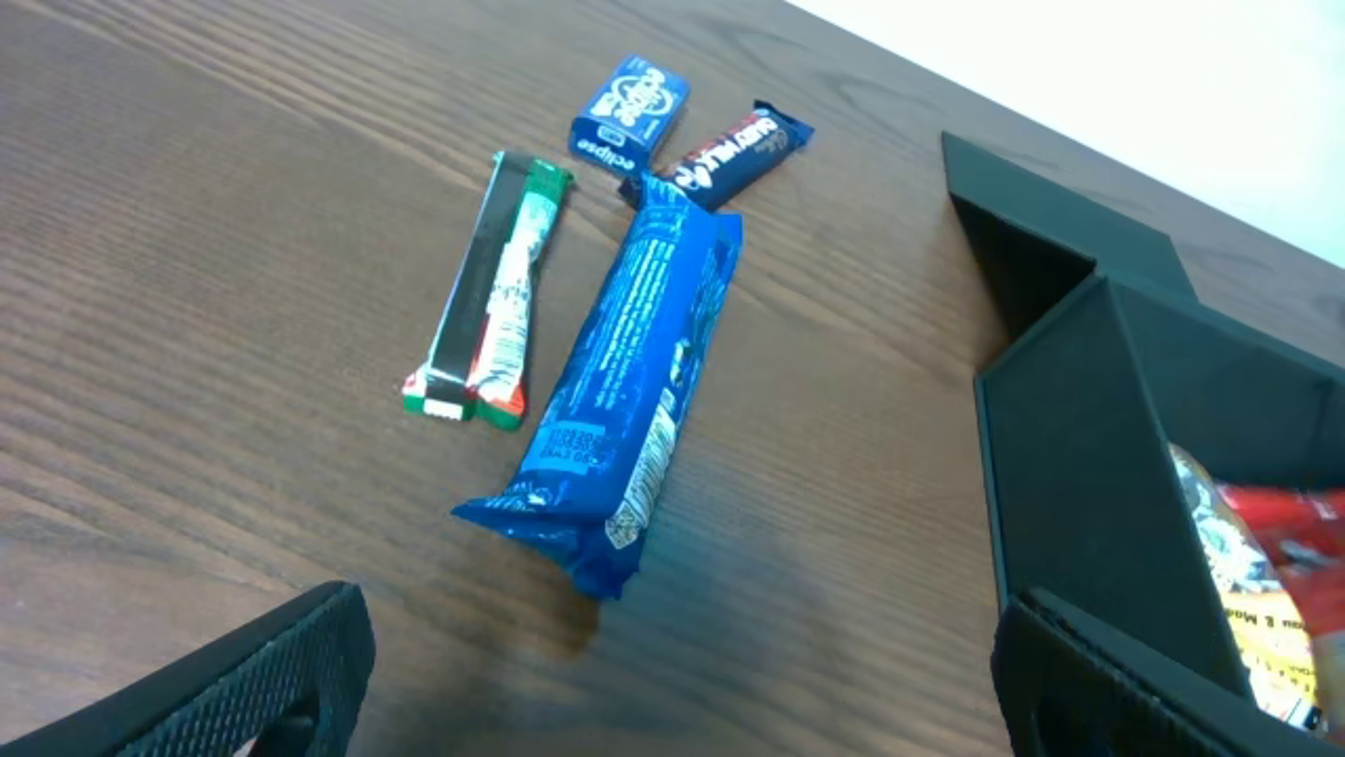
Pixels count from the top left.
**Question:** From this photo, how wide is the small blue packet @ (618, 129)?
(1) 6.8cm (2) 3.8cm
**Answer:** (2) 3.8cm

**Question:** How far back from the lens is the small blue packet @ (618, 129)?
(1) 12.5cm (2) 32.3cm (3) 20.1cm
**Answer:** (2) 32.3cm

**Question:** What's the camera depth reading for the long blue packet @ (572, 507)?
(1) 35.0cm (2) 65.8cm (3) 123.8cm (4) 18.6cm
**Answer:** (4) 18.6cm

